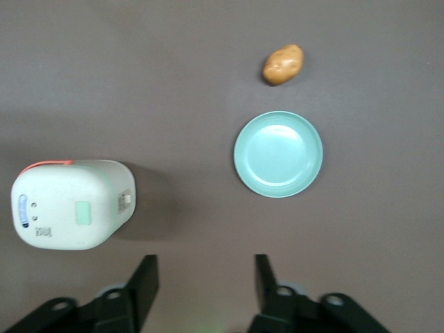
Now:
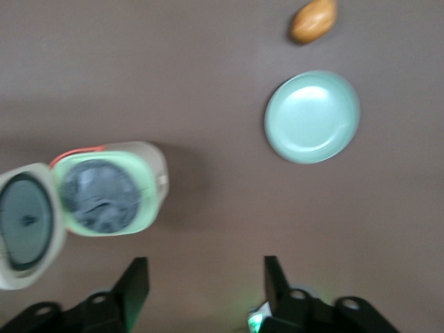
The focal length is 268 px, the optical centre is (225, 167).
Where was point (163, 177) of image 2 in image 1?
[128, 196]
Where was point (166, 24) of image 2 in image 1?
[150, 57]
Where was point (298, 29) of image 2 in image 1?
[269, 70]
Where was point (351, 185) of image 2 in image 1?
[316, 224]
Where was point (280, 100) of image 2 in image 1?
[249, 134]
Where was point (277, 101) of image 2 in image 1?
[246, 135]
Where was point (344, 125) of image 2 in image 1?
[310, 163]
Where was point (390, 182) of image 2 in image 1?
[356, 224]
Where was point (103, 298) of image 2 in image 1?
on the gripper
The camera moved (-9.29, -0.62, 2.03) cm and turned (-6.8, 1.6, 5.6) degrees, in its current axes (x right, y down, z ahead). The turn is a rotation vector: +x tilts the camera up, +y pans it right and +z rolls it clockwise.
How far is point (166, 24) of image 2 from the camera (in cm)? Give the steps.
In image 1: (150, 57)
Lens distortion: small
Without the rotation = (150, 57) rotated by (6.8, -1.6, -5.6) degrees = (125, 26)
Parallax in x = 125 - 166 = -41 px
Pixels from centre = 125 - 225 = -100 px
Depth = (focal length * move right - pixels from centre * move ahead) / parallax = (268 * (-9.29) - (-100) * 2.03) / (-41) = (-2489.72 - (-203)) / (-41) = -2286.72 / (-41) = 55.8 cm
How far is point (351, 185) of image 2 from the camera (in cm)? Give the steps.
In image 1: (316, 224)
Lens distortion: small
Without the rotation = (316, 224) rotated by (6.8, -1.6, -5.6) degrees = (310, 183)
Parallax in x = 310 - 351 = -41 px
Pixels from centre = 310 - 225 = 85 px
Depth = (focal length * move right - pixels from centre * move ahead) / parallax = (268 * (-9.29) - 85 * 2.03) / (-41) = (-2489.72 - 172.55) / (-41) = -2662.27 / (-41) = 64.9 cm
